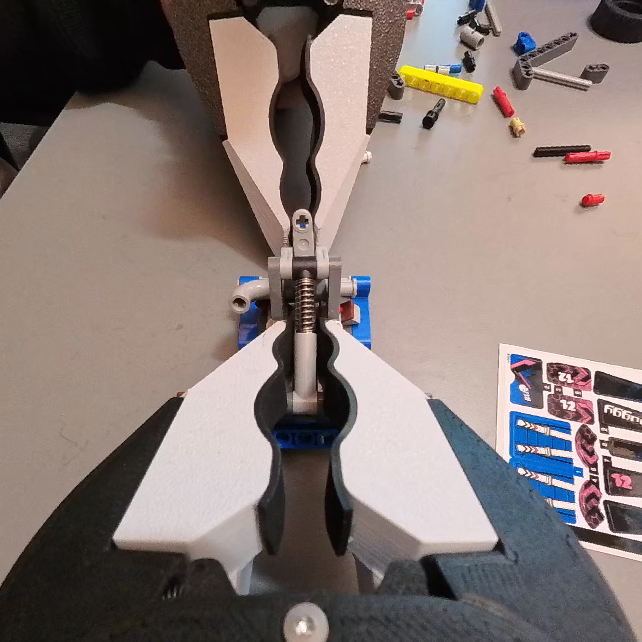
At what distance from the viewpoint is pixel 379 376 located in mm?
101

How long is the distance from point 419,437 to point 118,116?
0.28 m

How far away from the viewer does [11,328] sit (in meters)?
0.18

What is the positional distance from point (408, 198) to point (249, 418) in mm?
179

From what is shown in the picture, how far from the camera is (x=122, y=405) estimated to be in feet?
0.53

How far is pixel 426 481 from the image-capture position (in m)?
0.07

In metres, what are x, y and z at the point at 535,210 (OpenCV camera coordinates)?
(0.117, -0.058, 0.224)

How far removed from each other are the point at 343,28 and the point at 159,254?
0.13 meters

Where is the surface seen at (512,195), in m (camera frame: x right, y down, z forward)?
(0.106, -0.067, 0.229)

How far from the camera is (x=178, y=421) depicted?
84 millimetres

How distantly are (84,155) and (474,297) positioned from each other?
23.8 centimetres

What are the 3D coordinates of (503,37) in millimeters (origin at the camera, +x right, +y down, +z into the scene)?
(130, -200, 307)

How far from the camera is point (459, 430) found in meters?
0.08

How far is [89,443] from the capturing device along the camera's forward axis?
153 millimetres

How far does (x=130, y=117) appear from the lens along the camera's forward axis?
0.839 feet

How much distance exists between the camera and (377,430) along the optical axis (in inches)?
3.29

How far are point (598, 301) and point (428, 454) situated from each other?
6.54 inches

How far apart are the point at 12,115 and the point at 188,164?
0.18 meters
